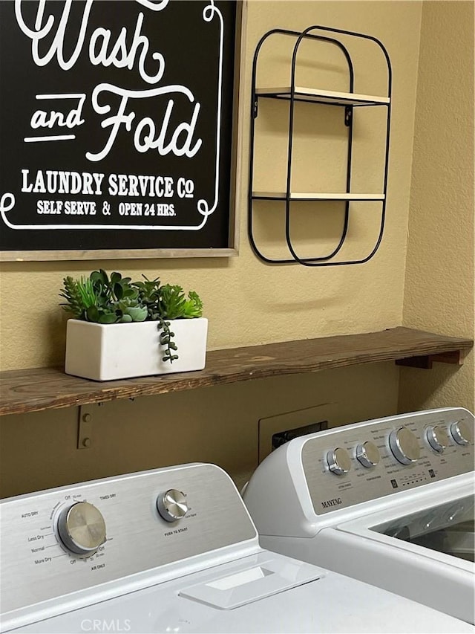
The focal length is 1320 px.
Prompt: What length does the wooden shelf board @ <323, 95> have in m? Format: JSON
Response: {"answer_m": 0.26}

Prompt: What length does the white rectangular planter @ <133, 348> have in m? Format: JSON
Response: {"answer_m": 0.24}

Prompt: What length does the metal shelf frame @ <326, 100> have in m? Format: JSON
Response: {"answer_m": 0.48}

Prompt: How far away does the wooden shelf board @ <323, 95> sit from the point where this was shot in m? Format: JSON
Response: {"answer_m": 2.61}

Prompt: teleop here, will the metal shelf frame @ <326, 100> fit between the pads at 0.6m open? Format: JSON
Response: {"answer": true}

